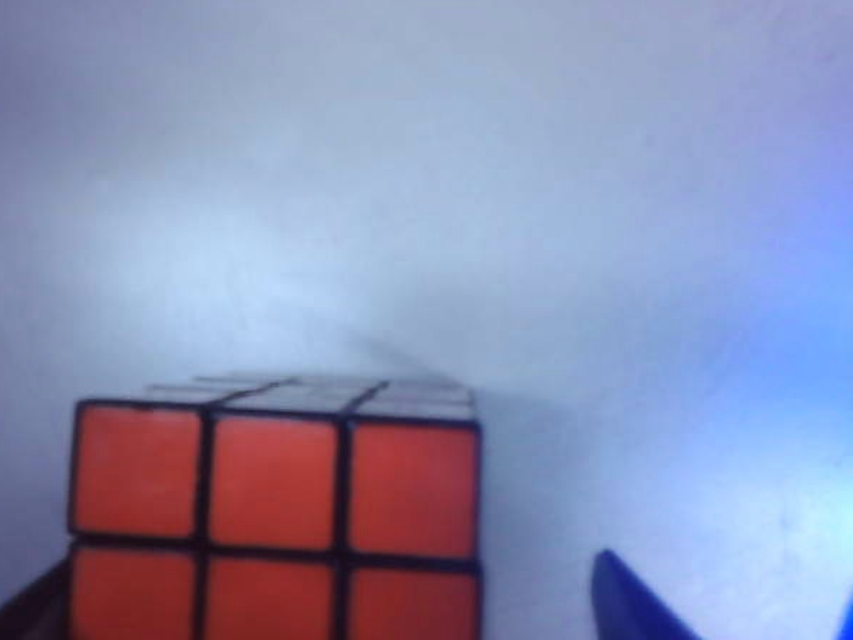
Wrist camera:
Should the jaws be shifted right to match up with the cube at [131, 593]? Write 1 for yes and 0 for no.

0

